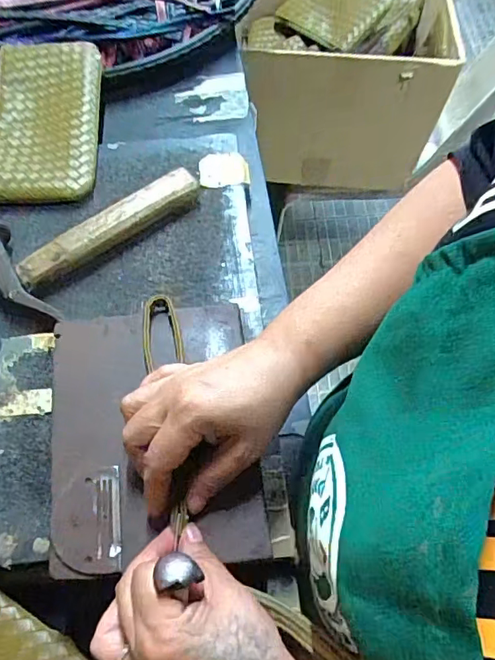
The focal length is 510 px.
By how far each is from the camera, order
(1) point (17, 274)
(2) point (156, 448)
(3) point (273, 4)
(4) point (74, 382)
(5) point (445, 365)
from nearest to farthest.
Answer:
(5) point (445, 365), (2) point (156, 448), (4) point (74, 382), (1) point (17, 274), (3) point (273, 4)

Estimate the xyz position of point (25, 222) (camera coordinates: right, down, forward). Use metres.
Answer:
(-0.210, -0.100, 0.473)

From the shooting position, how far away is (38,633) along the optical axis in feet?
0.977

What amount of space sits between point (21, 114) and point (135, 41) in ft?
0.550

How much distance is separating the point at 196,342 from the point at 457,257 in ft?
0.622

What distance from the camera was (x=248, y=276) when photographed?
17.73 inches

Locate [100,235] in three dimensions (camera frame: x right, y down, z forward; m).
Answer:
(-0.129, -0.080, 0.437)

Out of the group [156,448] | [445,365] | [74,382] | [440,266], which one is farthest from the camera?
[74,382]

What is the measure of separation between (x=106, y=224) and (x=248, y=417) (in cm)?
24.9

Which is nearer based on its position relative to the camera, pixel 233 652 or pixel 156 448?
pixel 233 652

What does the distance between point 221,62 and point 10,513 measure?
1.746 ft

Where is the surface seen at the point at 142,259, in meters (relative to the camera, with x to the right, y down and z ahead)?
(-0.096, -0.062, 0.458)

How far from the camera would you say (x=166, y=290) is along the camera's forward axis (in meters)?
0.443

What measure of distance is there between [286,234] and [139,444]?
1.189 meters

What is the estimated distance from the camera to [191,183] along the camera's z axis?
1.554 ft

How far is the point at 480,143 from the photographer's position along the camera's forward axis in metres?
0.315

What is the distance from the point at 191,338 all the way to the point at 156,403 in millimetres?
81

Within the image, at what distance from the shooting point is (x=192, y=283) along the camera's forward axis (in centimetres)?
44.8

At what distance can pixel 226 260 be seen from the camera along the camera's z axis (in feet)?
1.502

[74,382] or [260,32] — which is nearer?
[74,382]

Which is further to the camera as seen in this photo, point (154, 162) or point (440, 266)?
point (154, 162)

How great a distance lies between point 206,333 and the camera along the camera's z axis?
1.190 feet

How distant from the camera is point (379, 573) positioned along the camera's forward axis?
0.169m
